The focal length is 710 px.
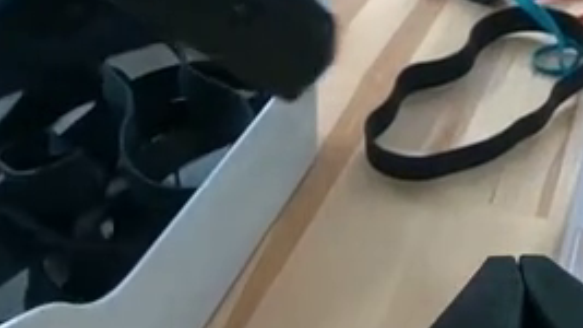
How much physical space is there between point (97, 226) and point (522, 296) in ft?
0.638

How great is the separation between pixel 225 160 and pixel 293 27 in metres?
0.097

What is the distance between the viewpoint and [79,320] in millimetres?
186

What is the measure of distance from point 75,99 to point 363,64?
134 millimetres

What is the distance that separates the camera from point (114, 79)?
0.959 ft

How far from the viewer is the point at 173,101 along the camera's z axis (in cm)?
32.4

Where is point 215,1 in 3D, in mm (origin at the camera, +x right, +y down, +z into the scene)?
(-13, -29, 134)

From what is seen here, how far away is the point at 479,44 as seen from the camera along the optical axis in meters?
0.361

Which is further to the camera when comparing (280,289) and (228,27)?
(280,289)

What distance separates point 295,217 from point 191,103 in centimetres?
6.4

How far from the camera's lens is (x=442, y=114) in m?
0.331

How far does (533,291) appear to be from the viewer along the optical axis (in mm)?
85

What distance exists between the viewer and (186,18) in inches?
5.31

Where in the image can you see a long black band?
(455, 106)

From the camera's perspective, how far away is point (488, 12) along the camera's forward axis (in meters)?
0.395

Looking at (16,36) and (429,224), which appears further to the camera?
(429,224)

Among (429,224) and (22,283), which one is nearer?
(22,283)

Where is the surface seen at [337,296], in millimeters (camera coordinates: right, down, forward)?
(17, 48, 259)
